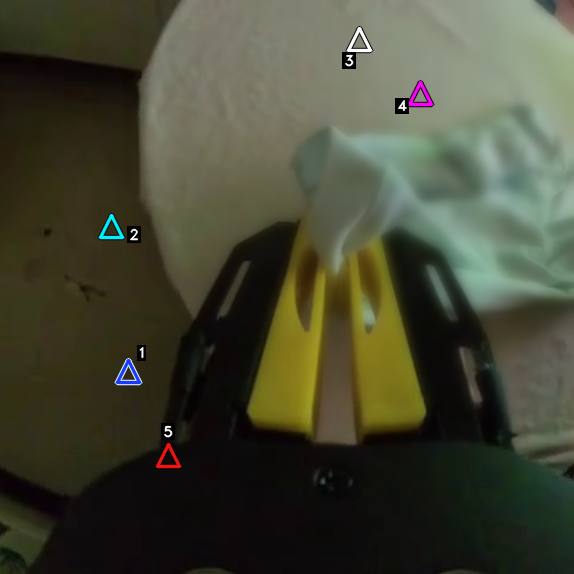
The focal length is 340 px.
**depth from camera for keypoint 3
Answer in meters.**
Depth: 0.308 m.

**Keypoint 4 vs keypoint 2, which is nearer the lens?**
Closer: keypoint 4

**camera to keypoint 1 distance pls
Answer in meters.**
Its depth is about 0.853 m.

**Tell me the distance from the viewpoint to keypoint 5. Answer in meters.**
0.059 m, roughly.

